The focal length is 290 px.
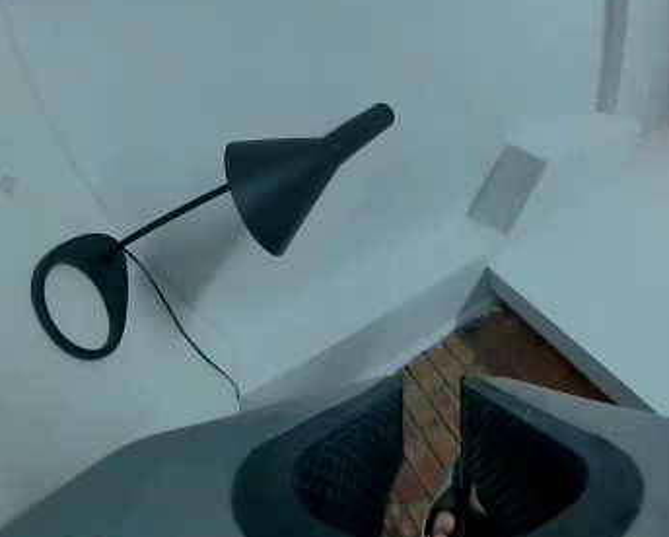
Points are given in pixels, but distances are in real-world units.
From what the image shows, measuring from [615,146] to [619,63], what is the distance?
27.7 centimetres

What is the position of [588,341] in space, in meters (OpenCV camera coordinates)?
(0.460, 0.156, 0.412)

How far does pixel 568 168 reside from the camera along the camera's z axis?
0.527m

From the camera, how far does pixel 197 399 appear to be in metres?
0.484

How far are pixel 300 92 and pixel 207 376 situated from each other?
0.520 meters

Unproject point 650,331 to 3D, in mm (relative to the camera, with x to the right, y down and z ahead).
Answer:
(584, 148, 350)

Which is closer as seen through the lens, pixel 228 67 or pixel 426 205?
pixel 228 67

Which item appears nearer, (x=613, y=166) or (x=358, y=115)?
(x=358, y=115)

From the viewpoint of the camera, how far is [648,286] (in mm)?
396

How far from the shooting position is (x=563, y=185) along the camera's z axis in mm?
555

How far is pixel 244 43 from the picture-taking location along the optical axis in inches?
14.70

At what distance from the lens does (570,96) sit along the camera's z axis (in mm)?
560

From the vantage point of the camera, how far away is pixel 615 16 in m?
0.389

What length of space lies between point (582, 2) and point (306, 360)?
3.608 ft

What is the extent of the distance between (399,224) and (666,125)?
1396 mm

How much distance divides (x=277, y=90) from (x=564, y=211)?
29.52 inches

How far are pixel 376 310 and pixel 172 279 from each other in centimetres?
40.4

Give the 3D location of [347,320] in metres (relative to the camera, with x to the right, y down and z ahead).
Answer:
(0.024, 0.108, 0.625)

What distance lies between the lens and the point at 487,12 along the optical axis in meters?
0.398

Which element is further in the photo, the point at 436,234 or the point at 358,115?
the point at 436,234

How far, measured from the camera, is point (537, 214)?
0.583m
